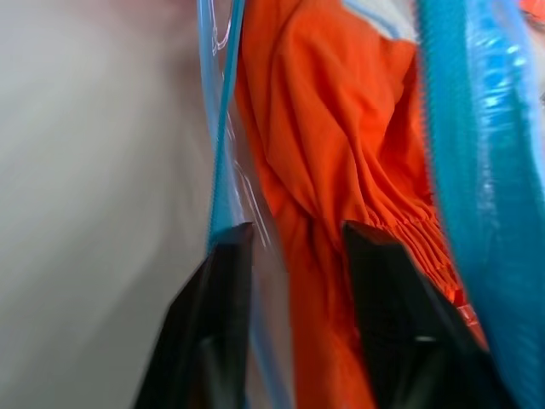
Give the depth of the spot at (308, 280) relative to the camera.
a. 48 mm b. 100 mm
b
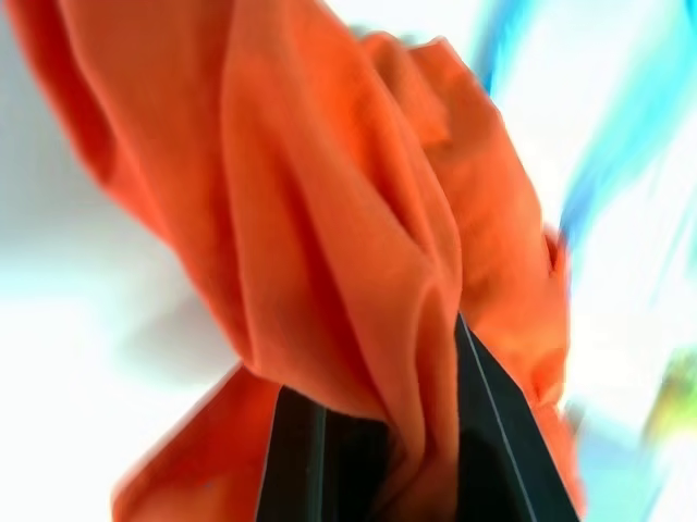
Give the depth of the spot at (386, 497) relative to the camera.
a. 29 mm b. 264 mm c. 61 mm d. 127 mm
c
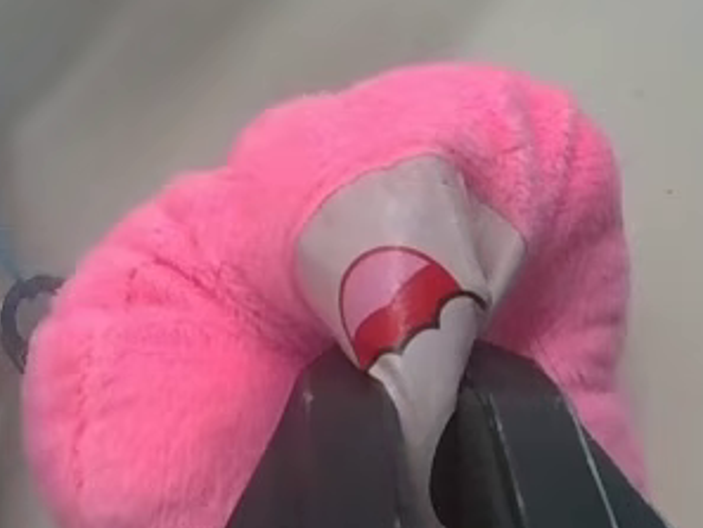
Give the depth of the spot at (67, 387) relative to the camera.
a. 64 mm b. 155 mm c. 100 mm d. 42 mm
c
